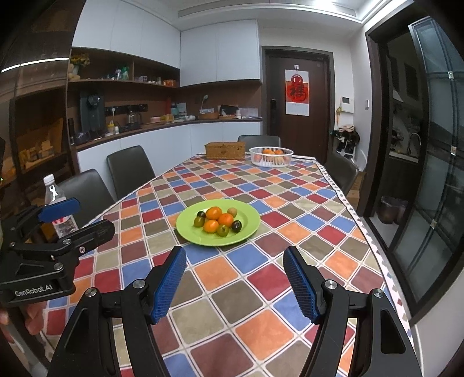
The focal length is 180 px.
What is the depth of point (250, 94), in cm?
201.6
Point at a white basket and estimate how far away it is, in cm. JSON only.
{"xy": [271, 156], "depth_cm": 91.0}
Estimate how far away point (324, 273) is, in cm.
30.4
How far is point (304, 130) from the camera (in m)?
2.24
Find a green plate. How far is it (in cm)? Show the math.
Pixel: (246, 228)
Edges: (175, 225), (260, 220)
Size in pixels = sqrt((260 - 175)^2 + (225 - 220)^2) = 85 px
True size ≈ 21.8 cm
Distance = focal length * true size / size in pixels = 180 * 21.8 / 85 = 46.2 cm
